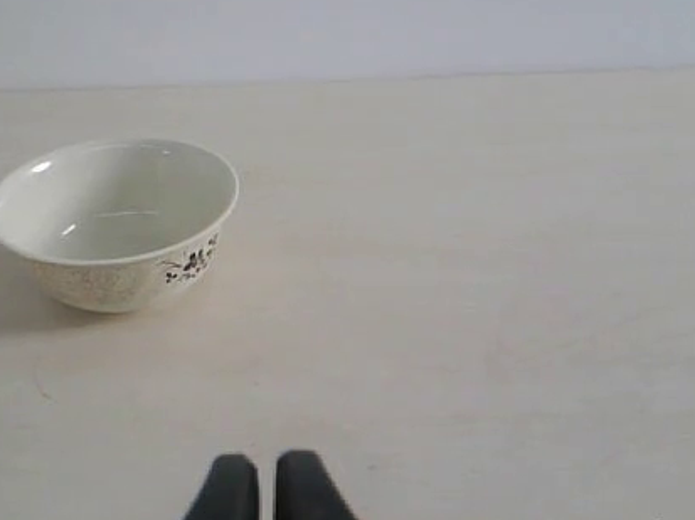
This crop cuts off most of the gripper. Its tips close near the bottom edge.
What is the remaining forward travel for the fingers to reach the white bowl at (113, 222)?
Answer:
35.6 cm.
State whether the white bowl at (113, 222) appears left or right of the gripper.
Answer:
Left.
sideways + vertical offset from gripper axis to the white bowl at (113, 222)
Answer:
8.5 cm to the left, 5.7 cm down.
